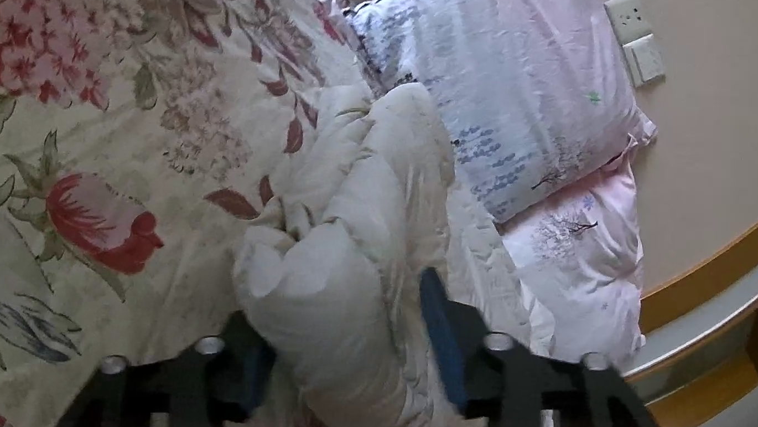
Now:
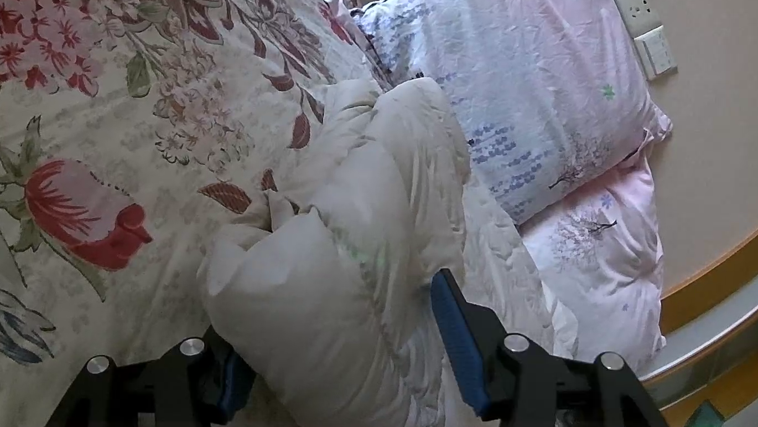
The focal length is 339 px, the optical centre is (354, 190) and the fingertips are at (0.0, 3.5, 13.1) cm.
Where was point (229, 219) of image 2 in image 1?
[233, 222]
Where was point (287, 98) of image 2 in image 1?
[282, 103]
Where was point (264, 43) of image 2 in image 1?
[261, 48]
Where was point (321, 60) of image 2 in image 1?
[314, 62]
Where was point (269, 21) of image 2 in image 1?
[265, 25]
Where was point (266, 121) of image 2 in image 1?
[262, 128]
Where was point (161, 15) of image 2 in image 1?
[164, 24]
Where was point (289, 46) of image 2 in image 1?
[284, 50]
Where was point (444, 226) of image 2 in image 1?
[430, 230]
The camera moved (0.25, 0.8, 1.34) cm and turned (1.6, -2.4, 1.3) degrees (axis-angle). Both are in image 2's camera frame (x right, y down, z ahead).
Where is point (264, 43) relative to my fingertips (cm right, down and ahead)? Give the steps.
In image 1: (261, 48)
Lens distortion: too large to triangulate
Depth ≈ 21.1 cm
Right of the camera ≈ -6.1 cm
Down from the camera ≈ -10.1 cm
From the fingertips = (right, down, depth) - fingertips = (-6.1, -10.1, 21.1) - (0.0, 3.5, 13.1) = (-6.1, -13.6, 8.0) cm
If I closed now, would that point be between the fingertips? no
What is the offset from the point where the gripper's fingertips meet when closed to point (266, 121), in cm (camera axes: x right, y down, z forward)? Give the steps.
In image 1: (262, 128)
Lens distortion: small
Corrected for the turn = (262, 128) rotated by (-1.6, 2.4, -1.3) degrees = (276, 140)
Parallax in y = 140 - 121 = 19 px
Pixels from centre = 140 - 190 = -50 px
Depth = (focal length · move down - pixels from centre · move ahead) / parallax = (339 · 0.8 - (-50) · 1.34) / 19 = (271.2 - (-67)) / 19 = 338.2 / 19 = 17.8 cm
Right of the camera ≈ -4.8 cm
Down from the camera ≈ -3.8 cm
From the fingertips = (right, down, depth) - fingertips = (-4.8, -3.8, 17.8) - (0.0, 3.5, 13.1) = (-4.8, -7.3, 4.7) cm
If I closed now, would that point be between the fingertips? no
